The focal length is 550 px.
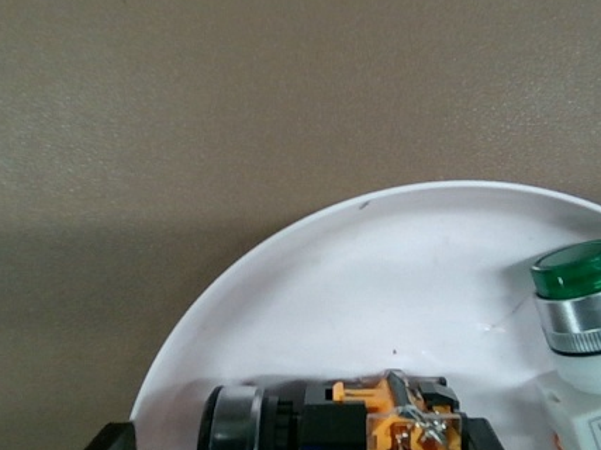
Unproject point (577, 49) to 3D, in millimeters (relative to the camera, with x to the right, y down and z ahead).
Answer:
(79, -50, 149)

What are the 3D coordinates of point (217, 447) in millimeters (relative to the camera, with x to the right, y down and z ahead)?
(-20, 55, 135)

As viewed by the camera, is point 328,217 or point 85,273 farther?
point 85,273

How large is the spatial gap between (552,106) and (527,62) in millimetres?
14

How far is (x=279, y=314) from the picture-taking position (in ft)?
0.516

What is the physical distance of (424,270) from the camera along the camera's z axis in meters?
0.153

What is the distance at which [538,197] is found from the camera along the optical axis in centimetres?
13.5

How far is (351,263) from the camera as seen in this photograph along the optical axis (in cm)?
15.4

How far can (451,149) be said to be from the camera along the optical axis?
155mm

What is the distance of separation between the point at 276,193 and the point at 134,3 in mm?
69

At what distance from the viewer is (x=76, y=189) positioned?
166mm

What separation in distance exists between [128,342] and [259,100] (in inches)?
3.24

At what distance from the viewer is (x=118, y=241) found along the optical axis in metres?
0.166

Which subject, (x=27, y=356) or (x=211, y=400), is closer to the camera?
(x=211, y=400)

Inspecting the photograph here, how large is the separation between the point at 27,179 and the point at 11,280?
1.22 inches

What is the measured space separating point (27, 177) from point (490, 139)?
137mm

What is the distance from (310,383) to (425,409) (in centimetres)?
3.5

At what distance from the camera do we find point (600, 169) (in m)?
0.151

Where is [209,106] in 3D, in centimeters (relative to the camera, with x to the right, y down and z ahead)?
(-2.6, -3.5, 16.1)

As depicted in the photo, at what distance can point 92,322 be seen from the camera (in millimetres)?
168
